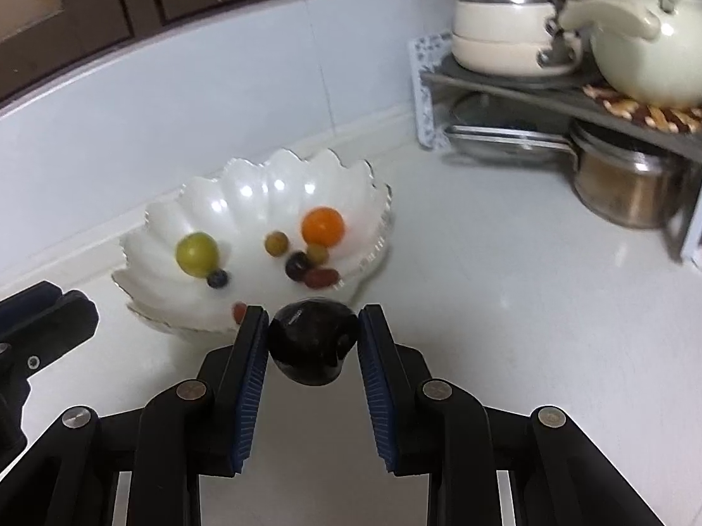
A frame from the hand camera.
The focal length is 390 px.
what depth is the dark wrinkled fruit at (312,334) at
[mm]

about 109 millimetres

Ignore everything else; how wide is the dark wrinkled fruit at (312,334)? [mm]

about 25 millimetres

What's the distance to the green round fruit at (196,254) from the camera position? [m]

about 0.391 metres

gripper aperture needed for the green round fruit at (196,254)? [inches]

about 1.8 inches

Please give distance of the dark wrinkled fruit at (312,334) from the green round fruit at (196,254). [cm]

about 30.6 centimetres

